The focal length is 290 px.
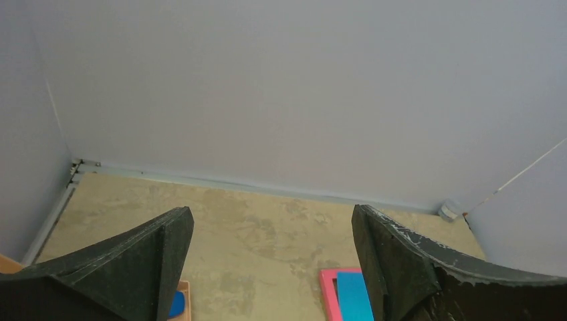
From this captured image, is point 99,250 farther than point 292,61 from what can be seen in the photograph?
No

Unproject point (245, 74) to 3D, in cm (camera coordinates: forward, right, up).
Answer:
(55.3, -8.1, 17.1)

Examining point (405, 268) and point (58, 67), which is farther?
point (58, 67)

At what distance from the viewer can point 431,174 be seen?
82.1 cm

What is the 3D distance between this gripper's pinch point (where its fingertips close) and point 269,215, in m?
0.58

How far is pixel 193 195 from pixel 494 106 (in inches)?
29.17

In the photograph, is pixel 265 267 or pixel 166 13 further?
pixel 265 267

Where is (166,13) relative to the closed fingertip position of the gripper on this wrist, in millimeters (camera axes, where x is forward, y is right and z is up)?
(316, -189, 268)

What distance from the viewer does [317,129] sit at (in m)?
0.67

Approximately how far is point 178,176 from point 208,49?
33.9 cm

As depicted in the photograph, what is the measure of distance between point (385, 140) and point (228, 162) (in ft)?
1.29

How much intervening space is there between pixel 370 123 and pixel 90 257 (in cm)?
64.9

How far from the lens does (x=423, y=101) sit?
63.7cm

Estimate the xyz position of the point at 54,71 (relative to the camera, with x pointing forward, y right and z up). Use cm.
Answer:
(51.4, -42.2, 16.5)

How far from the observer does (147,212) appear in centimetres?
62.7

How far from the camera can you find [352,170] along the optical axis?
77.9cm

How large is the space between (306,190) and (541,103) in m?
0.61

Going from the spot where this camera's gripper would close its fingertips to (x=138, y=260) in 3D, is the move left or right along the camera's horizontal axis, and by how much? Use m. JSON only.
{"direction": "left", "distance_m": 0.042}

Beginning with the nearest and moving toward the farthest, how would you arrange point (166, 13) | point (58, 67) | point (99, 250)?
point (99, 250), point (166, 13), point (58, 67)

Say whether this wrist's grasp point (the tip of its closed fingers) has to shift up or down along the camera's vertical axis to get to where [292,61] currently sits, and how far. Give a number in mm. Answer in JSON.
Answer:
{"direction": "up", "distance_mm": 218}

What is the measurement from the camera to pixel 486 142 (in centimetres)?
75.0

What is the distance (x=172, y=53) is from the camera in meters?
0.51

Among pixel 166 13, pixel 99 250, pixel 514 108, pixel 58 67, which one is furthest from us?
pixel 514 108

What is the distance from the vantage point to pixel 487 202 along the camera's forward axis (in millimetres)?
930

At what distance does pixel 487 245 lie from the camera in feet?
2.94

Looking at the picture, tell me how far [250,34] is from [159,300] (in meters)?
0.48

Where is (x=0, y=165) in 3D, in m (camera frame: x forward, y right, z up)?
(0.445, -0.449, -0.003)
